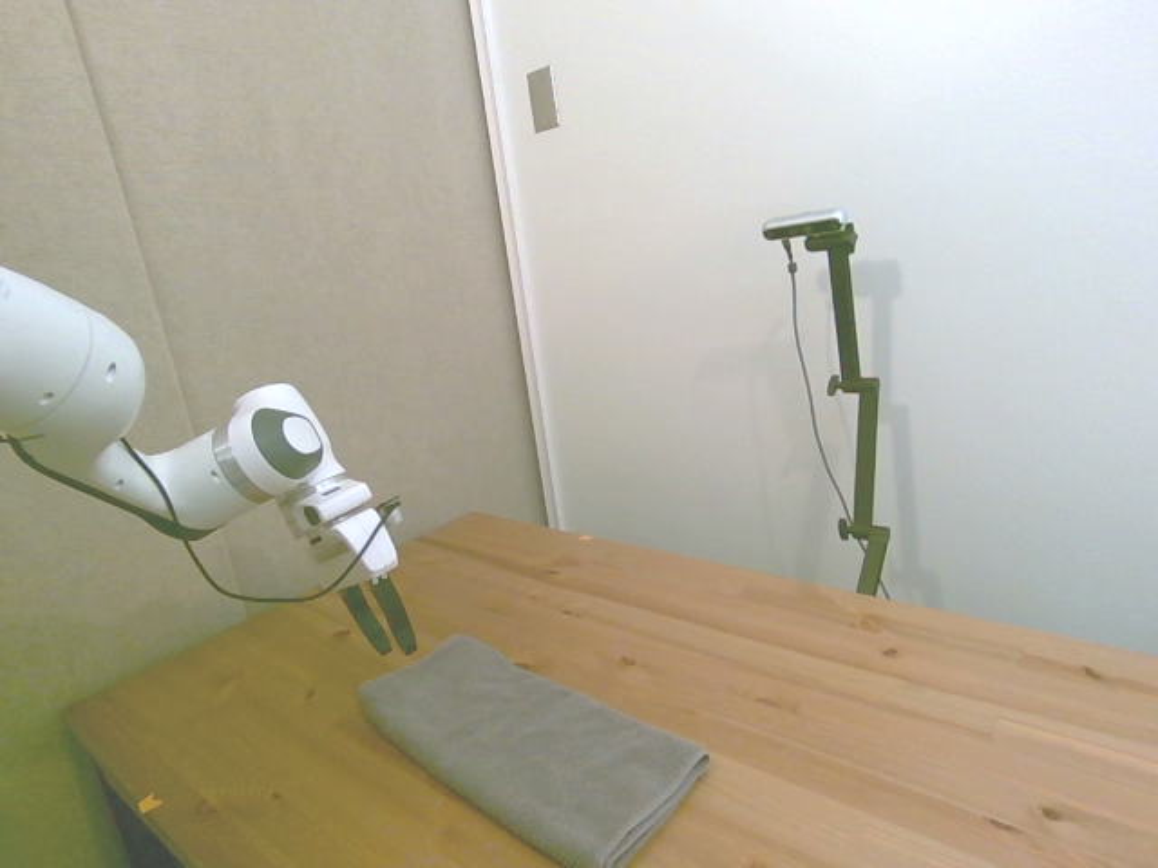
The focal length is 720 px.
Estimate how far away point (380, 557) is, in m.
0.786
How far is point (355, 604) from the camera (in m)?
0.895
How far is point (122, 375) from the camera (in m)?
0.551
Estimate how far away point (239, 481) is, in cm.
73.3
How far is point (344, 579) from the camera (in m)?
0.853
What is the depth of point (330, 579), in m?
0.894
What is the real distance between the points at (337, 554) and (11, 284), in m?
0.440
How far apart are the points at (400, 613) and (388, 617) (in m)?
0.016
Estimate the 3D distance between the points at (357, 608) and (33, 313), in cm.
51.3
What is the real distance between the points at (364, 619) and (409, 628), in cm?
9.5
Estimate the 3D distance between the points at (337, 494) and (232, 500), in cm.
10.7
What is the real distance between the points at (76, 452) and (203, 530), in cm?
20.8
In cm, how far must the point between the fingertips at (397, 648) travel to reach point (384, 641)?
4.1
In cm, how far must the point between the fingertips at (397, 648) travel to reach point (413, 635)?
5.1
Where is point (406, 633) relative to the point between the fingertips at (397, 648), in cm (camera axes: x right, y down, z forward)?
2.1, -2.9, -4.0
